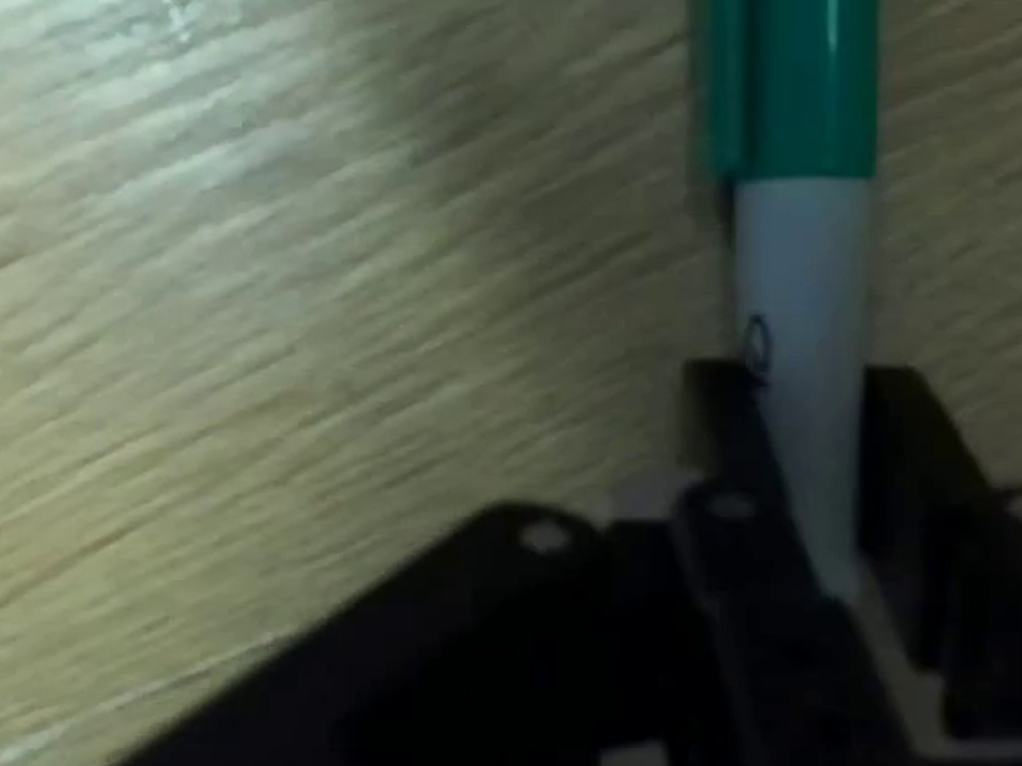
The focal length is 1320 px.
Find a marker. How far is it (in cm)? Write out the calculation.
Location: (789, 0)
Endpoints: (724, 182), (871, 184)
Size in pixels = sqrt((871 - 724)^2 + (184 - 182)^2) = 147 px
Physical size: about 1.9 cm
Depth = focal length * physical size / size in pixels = 1320 * 1.9 / 147 = 17.1 cm
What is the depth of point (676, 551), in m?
0.125
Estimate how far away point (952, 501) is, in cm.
13.3
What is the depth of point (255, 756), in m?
0.092
